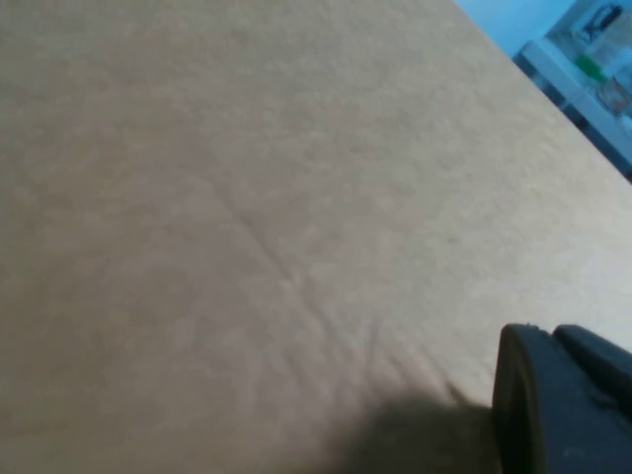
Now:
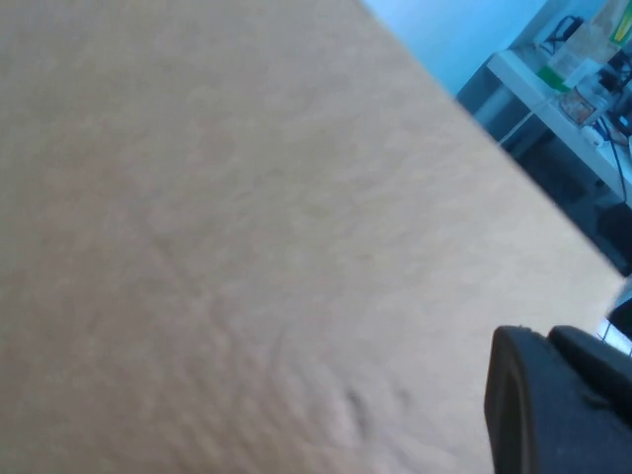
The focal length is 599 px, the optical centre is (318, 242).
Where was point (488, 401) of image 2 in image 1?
on the gripper
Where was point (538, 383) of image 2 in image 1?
on the gripper
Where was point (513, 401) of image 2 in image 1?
on the gripper
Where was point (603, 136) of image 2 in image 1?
out of view
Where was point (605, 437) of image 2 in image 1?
on the gripper
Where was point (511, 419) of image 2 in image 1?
on the gripper
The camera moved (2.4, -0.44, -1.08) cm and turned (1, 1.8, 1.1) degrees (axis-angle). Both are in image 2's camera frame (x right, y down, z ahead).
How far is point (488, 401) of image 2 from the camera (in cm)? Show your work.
In image 1: it moves with the camera, so can't triangulate
Depth by eye ≈ 11.9 cm
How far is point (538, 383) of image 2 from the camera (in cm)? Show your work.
In image 1: it moves with the camera, so can't triangulate
Depth by eye ≈ 9.3 cm
